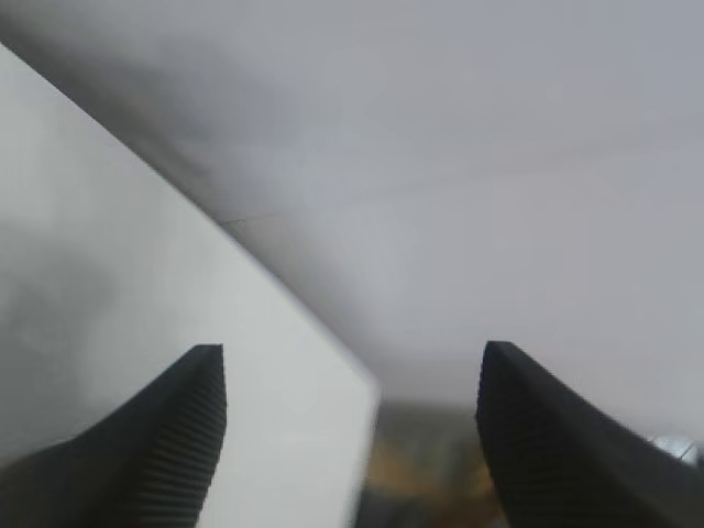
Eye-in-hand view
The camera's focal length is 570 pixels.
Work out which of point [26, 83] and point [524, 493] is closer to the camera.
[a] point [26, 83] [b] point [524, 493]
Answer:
b
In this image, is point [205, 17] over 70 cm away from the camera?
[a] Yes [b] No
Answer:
b
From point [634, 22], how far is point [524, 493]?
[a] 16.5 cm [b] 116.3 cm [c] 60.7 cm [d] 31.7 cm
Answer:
d
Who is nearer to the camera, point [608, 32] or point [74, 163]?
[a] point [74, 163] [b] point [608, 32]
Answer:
b
